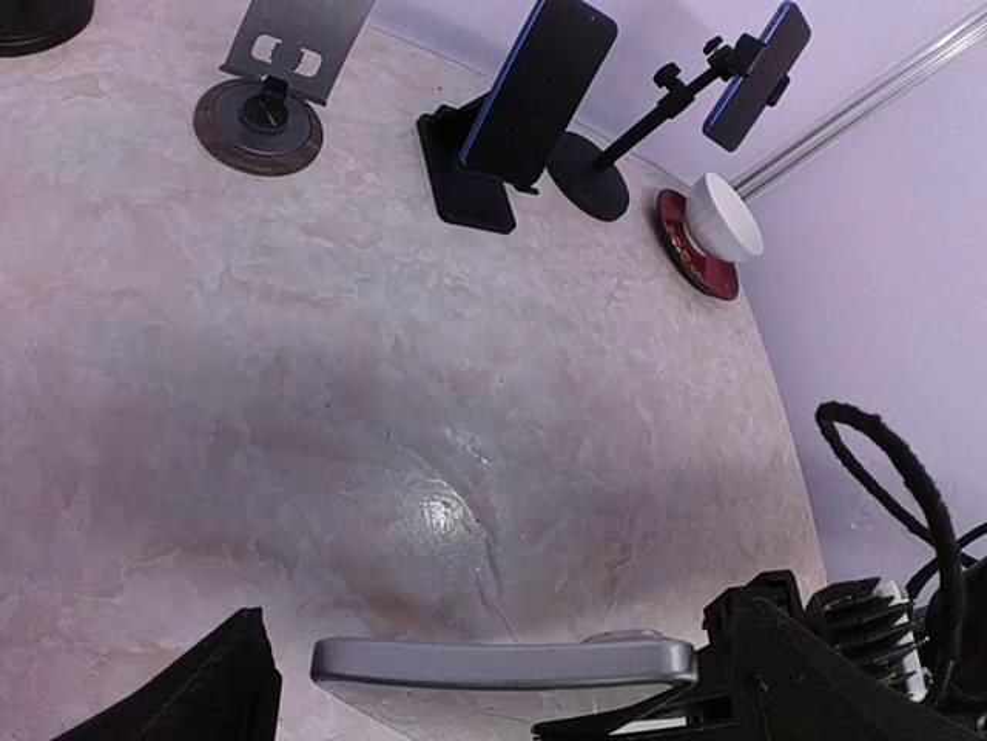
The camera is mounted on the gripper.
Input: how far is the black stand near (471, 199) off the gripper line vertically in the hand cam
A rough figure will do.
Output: Up: 26 mm
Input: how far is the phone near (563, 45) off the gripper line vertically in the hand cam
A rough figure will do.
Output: Up: 144 mm
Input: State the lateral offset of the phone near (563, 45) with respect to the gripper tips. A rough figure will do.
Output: Right: 47 mm
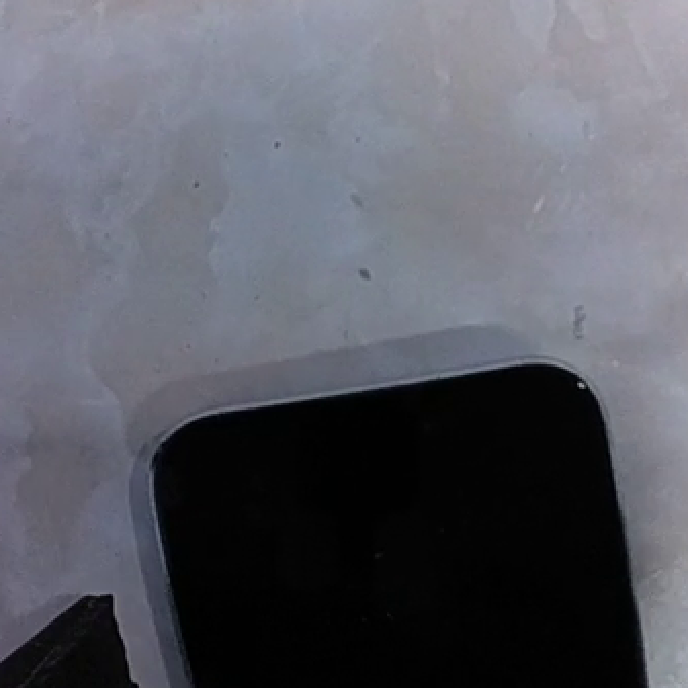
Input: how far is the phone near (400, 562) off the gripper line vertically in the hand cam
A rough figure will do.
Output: Up: 3 mm
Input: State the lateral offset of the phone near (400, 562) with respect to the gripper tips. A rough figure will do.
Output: Left: 5 mm
